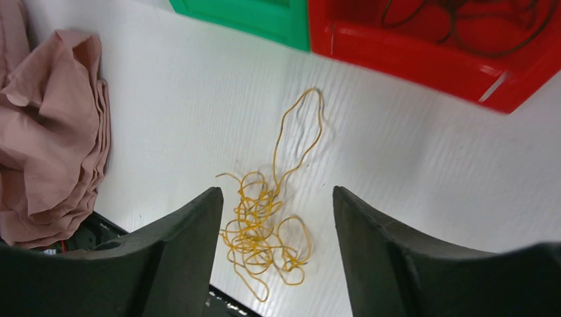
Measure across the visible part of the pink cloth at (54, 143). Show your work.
Actual size ≈ 27.1 cm
Endpoints: (54, 32), (54, 241)
Size in pixels = 241 − 32 = 209 px
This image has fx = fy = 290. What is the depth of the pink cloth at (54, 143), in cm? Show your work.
Depth = focal length × actual size / size in pixels = 290 × 27.1 / 209 = 37.6 cm
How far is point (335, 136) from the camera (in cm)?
22.5
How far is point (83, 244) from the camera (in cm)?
39.9
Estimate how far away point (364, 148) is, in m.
0.218
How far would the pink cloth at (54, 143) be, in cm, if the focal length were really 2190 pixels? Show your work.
Depth = focal length × actual size / size in pixels = 2190 × 27.1 / 209 = 284.0 cm
